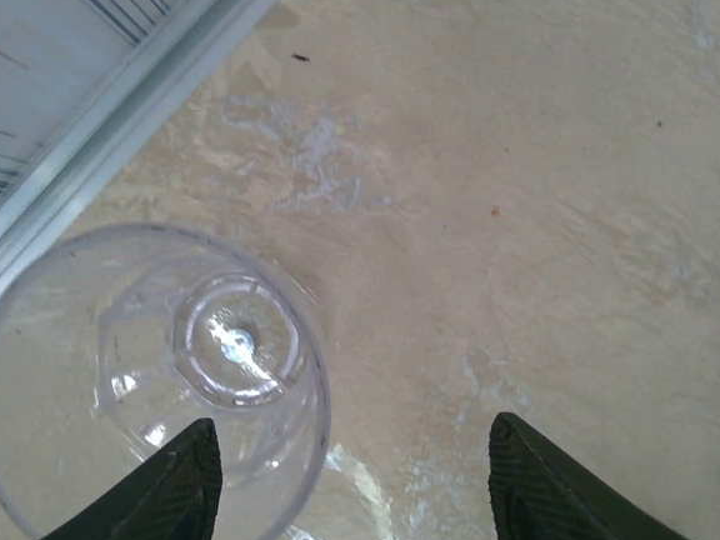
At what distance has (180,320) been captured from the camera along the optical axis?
199 millimetres

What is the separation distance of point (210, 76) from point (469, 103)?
0.10 meters

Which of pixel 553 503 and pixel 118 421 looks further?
pixel 118 421

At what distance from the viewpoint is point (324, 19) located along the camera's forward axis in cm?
19.3

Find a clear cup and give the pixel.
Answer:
(139,375)

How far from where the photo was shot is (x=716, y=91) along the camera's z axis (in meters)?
0.19

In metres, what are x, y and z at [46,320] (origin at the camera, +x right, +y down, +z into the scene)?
(-0.132, 0.021, 0.200)

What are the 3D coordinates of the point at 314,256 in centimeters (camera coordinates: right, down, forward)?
(-1.8, -0.5, 19.6)

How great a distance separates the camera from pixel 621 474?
0.647 feet

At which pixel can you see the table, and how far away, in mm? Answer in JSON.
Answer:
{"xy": [551, 200], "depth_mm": 194}

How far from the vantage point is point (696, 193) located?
192 mm

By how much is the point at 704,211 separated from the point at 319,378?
0.543ft

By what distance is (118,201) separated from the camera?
0.646 feet

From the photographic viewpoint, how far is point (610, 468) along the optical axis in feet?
0.65

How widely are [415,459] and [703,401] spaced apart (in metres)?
0.12

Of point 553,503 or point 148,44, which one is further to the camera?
point 148,44

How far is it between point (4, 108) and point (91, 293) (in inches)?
3.59

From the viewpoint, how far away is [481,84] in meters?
0.19
